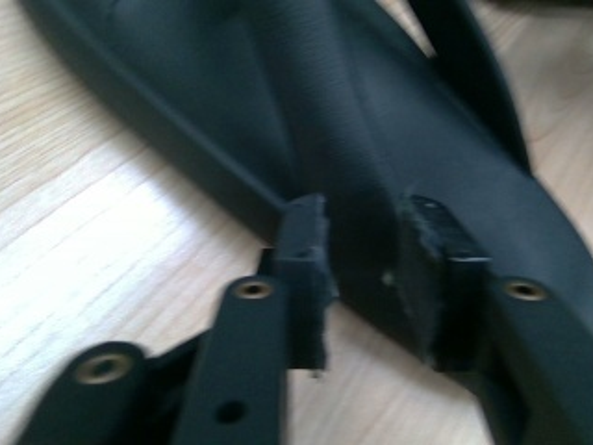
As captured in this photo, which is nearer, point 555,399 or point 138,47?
point 555,399

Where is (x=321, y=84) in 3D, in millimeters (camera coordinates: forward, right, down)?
(96, 6, -33)

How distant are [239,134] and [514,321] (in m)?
0.107

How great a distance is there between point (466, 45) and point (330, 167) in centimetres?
8.2

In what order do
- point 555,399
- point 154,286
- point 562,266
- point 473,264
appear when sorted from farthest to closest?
point 562,266 → point 154,286 → point 473,264 → point 555,399

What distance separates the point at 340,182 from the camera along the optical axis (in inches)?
4.02

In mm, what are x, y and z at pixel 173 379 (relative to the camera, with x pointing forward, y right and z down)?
(66, -20, 25)

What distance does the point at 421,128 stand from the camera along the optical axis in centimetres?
15.2

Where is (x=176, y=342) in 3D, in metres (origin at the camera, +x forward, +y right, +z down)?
(0.129, -0.037, 0.037)

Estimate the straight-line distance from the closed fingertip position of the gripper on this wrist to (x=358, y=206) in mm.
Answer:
9

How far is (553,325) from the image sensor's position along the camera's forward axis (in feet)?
0.198

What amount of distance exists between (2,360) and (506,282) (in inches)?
5.11

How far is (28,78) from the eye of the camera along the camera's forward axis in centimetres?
14.0

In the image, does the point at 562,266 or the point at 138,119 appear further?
the point at 562,266

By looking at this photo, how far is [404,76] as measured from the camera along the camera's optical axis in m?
0.154

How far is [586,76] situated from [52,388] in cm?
30.1

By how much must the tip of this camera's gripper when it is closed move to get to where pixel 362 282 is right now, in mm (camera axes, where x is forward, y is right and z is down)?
(12, 3, 16)

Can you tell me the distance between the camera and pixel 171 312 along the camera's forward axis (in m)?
0.131

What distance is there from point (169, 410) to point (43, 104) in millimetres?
121

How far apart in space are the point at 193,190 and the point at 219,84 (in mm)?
38

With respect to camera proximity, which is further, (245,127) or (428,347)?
(245,127)

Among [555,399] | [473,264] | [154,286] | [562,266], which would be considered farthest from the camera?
[562,266]

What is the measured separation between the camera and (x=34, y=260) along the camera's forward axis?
124 mm

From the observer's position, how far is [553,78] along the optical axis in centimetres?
22.5

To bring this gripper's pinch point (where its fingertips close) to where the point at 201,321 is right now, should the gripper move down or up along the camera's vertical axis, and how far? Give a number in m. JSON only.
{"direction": "down", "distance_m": 0.030}

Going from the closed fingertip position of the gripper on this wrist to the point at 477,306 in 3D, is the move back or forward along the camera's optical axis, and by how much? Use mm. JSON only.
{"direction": "back", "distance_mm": 35}

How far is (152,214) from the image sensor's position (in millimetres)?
138
